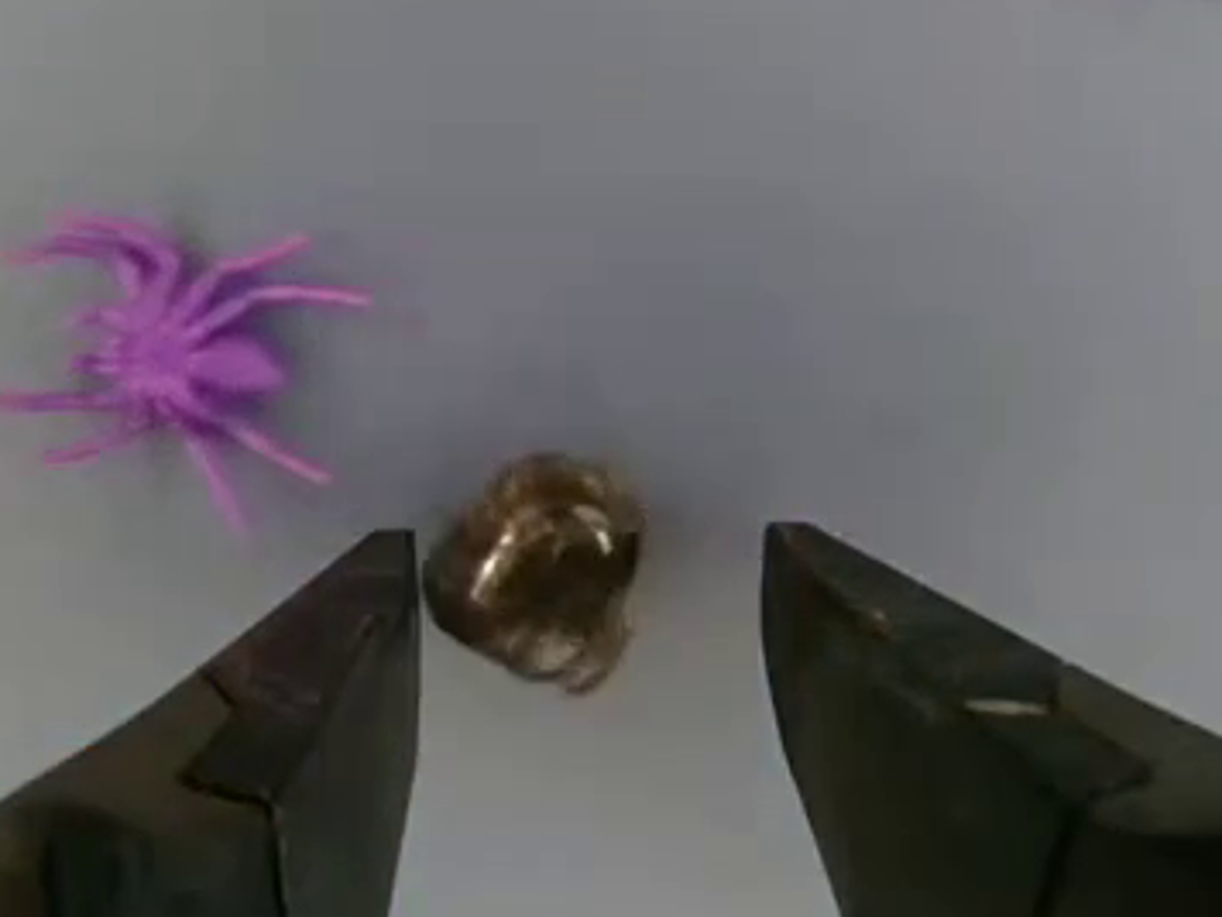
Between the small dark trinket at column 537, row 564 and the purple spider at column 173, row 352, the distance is 4 cm.
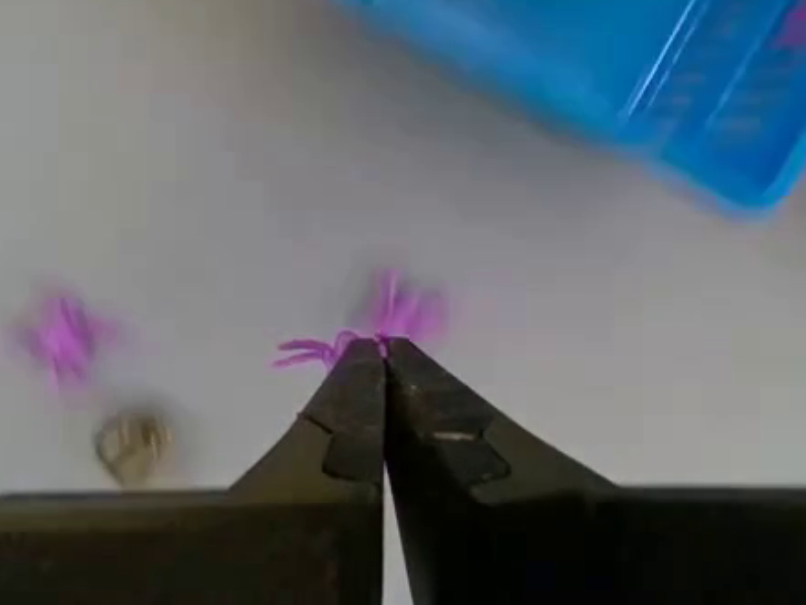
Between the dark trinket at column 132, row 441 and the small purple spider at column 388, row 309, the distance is 9 cm.
